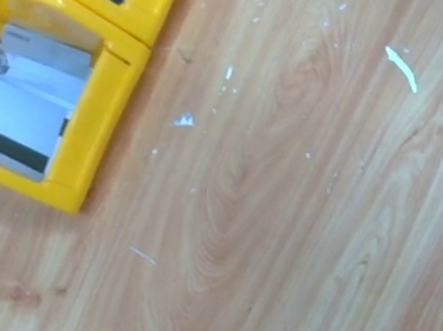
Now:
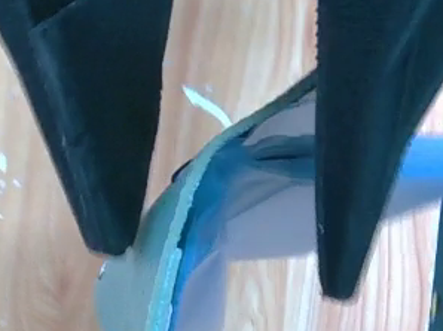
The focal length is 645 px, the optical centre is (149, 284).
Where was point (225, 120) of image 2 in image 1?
[410, 76]
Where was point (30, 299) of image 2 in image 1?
[217, 178]
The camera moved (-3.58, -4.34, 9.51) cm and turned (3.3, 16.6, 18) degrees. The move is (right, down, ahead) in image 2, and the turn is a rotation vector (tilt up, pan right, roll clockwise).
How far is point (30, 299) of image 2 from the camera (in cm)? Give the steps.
Match in image 1: (217, 178)
Lens distortion: small
With the camera's turn undone = (217, 178) rotated by (-3.3, -16.6, -18) degrees = (1, 227)
Disparity in y = 227 − 299 = -72 px
Pixels from centre = 227 − 284 = -57 px
Depth = (focal length × move down − pixels from centre × move ahead) ÷ disparity = (645 × (-4.34) − (-57) × 9.51) ÷ (-72) = (-2799.3 − (-542.07)) ÷ (-72) = -2257.23 ÷ (-72) = 31.4 cm
